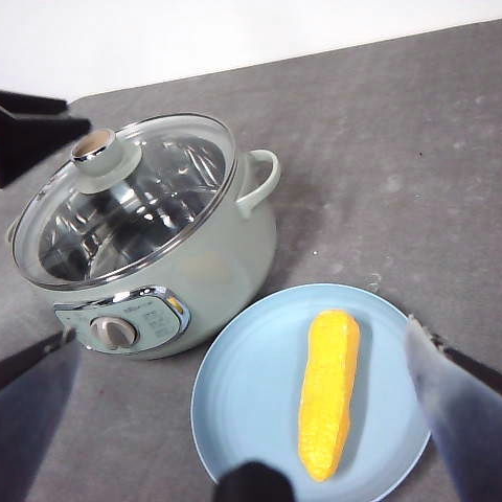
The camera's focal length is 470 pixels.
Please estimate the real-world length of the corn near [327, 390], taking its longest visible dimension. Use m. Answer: 0.131 m
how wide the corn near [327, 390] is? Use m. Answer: 0.037 m
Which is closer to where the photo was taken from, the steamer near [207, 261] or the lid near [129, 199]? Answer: the steamer
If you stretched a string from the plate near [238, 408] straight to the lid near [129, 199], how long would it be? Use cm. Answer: 26.0 cm
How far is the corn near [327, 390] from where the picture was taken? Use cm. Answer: 35.2 cm
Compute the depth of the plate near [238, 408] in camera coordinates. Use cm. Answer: 40.5 cm
